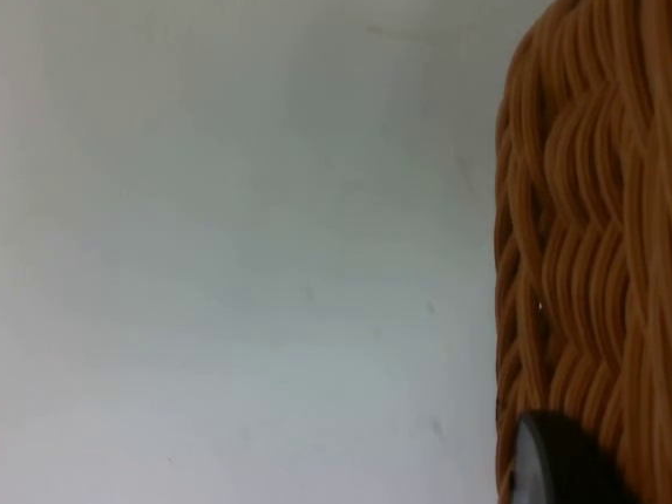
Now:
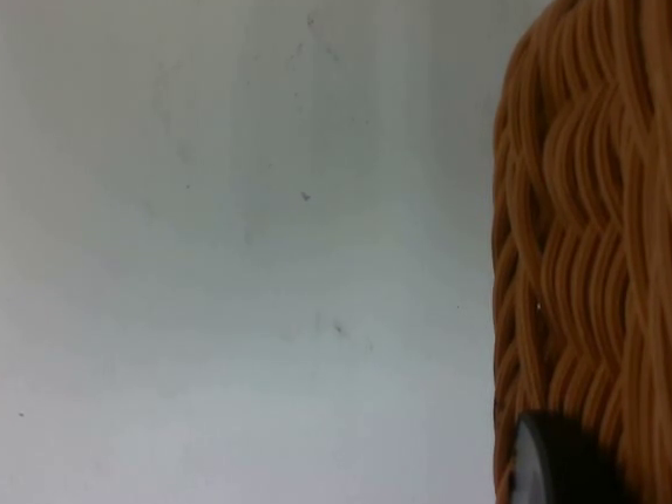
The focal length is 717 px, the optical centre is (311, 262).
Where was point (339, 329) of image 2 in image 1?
[437, 430]
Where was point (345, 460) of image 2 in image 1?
out of view
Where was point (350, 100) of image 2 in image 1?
[478, 228]
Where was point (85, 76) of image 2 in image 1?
[277, 178]
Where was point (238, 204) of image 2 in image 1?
[375, 304]
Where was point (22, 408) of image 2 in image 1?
[171, 459]
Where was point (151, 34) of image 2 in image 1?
[334, 151]
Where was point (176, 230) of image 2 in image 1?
[322, 319]
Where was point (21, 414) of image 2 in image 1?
[168, 464]
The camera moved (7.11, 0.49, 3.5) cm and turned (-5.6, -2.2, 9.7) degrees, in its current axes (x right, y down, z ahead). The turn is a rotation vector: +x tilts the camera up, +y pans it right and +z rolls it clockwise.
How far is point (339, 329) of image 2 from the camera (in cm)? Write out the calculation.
Match in image 1: (437, 430)
Lens distortion: small
Without the rotation = (437, 430) rotated by (5.6, 2.2, -9.7) degrees = (484, 333)
Shift in x = 484 − 339 = 145 px
Pixels from centre = 484 − 311 = 173 px
Depth = (focal length × move right − pixels from centre × move ahead) / shift = (717 × 7.11 − 173 × 3.5) / 145 = (5097.87 − 605.5) / 145 = 4492.37 / 145 = 31.0 cm
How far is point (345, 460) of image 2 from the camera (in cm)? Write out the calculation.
Match in image 1: out of view, so can't triangulate
Depth ≈ 31.7 cm
